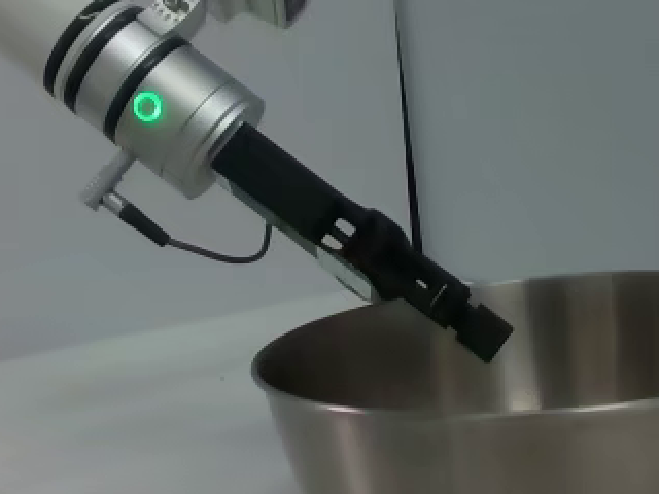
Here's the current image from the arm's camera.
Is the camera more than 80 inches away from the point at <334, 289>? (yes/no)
No
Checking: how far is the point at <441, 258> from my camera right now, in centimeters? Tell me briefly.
The estimated depth of the point at <441, 258> from the camera is 108.1 centimeters.
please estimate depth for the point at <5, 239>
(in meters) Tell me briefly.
The camera is separated from the point at <5, 239> by 0.934 meters.
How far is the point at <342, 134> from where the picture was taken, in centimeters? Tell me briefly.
The distance between the lens and the point at <342, 134> is 105.6 centimeters.
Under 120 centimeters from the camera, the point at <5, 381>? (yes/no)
Yes
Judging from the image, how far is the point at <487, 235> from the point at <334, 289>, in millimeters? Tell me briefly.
The 3D distance between the point at <487, 235> and the point at <334, 289> comes to 142 millimeters.
